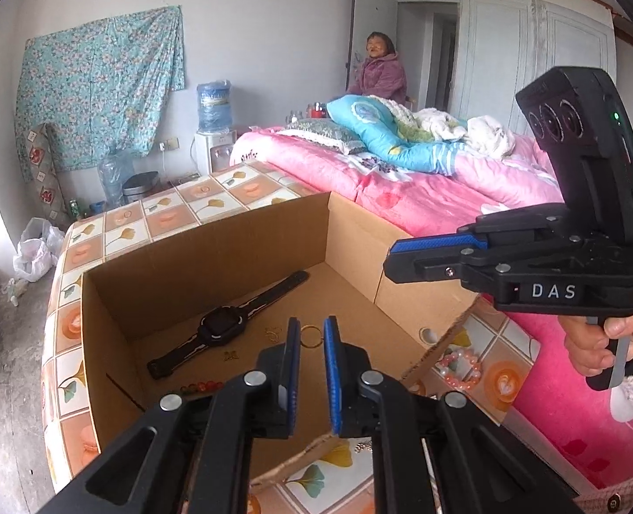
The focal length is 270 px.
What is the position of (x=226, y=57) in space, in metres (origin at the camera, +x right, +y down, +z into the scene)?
(-0.696, -1.586, 1.626)

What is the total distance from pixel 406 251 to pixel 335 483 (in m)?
0.195

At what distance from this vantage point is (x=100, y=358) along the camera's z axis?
146 mm

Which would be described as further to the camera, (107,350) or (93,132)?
(93,132)

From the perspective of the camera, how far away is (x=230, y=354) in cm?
26.3

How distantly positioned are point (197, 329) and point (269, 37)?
2.428 metres

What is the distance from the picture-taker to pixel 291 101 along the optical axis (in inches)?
85.82

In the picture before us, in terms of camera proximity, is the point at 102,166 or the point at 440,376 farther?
the point at 102,166

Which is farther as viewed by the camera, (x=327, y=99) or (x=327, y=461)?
(x=327, y=99)

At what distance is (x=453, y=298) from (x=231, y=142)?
2.045 m

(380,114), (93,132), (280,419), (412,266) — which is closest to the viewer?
(280,419)

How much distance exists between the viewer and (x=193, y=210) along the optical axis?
51.7cm

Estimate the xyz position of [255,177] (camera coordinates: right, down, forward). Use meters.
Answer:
(-0.148, -0.194, 0.627)

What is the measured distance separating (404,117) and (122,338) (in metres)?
1.097

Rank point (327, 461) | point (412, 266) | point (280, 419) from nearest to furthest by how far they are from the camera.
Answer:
point (280, 419), point (412, 266), point (327, 461)

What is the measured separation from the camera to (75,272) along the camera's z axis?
336 millimetres

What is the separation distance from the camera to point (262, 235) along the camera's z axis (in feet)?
1.009

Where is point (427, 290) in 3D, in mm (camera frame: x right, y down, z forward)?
(110, 33, 250)

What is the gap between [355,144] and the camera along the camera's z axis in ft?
2.516

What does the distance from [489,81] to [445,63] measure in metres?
0.891

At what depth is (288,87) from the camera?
2090 millimetres

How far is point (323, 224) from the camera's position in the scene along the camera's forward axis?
1.169 ft

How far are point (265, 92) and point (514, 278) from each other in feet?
8.016
